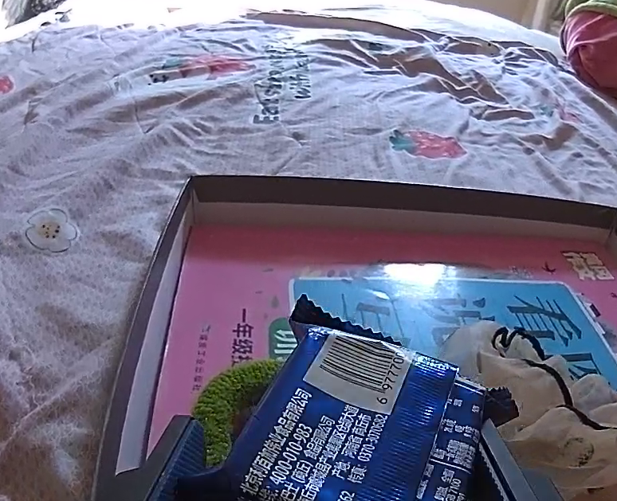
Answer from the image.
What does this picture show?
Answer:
A gripper holds a blue wrapped packet over a shallow box that sits on a cloth with strawberry and flower prints.
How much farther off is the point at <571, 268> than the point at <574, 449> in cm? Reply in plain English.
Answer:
By about 17.9 cm.
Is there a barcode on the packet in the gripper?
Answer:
Yes, there is a barcode on it.
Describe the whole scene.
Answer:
A shallow box with dark outer sides rests on a wrinkled, pale cloth printed with strawberries and flowers. Inside it are a pink and blue item with Chinese writing, something fuzzy and green, and a pale, crumpled item with a dark cord or trim. In the foreground, a blue packet with white printing is held between the gripper's jaws.
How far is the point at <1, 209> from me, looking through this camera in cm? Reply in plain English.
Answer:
26.9 cm from the camera.
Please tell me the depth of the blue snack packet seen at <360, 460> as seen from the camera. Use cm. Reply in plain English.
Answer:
The blue snack packet seen at <360, 460> sits about 9.4 cm away.
